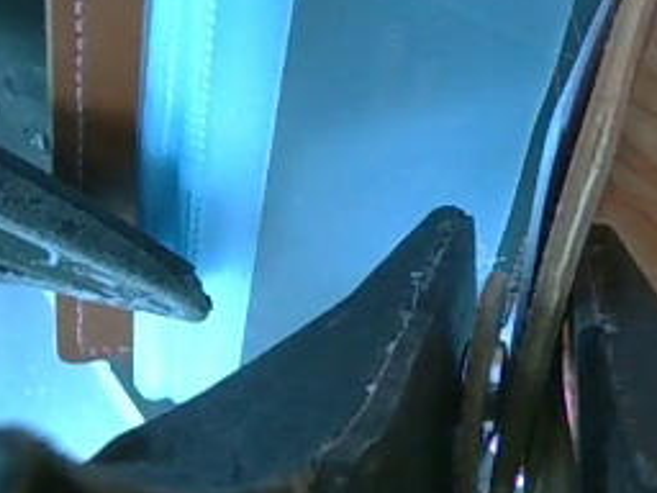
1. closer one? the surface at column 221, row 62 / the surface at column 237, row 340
surface at column 221, row 62
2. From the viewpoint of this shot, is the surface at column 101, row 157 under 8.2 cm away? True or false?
false
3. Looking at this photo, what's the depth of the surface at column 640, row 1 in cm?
13.1
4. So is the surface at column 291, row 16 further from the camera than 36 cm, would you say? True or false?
false
